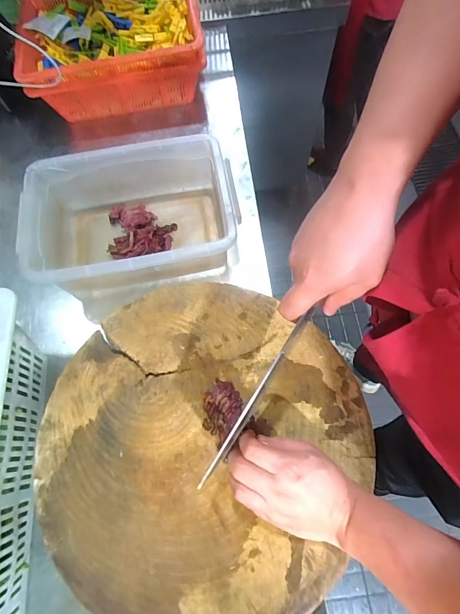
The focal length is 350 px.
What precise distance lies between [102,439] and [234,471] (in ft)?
0.592

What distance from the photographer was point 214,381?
1.506ft

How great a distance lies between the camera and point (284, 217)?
1.598 m

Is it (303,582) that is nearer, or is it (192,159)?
(303,582)

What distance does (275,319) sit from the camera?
477mm

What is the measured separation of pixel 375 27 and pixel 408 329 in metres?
1.115

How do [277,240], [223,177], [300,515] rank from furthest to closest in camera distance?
[277,240]
[223,177]
[300,515]

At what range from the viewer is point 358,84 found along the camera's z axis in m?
1.183

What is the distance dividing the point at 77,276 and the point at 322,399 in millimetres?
379

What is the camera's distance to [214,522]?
407mm

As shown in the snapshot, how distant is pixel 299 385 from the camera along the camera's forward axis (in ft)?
1.474

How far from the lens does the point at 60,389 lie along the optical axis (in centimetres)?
46.8

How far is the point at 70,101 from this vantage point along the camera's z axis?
0.704 m

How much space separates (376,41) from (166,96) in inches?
28.47

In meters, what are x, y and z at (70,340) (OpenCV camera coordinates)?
(-0.269, 0.056, 0.589)

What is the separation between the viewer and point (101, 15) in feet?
2.344

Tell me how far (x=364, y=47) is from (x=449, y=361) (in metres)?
1.177

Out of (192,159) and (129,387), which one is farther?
(192,159)

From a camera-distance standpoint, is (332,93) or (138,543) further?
(332,93)

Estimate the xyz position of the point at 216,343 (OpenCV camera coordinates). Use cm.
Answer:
(-1.9, 5.0, 47.6)

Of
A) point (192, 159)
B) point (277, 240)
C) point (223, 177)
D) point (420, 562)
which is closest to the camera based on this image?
point (420, 562)

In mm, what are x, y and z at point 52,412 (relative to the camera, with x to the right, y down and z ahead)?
(-231, 137, 458)

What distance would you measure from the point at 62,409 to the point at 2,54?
2.998ft
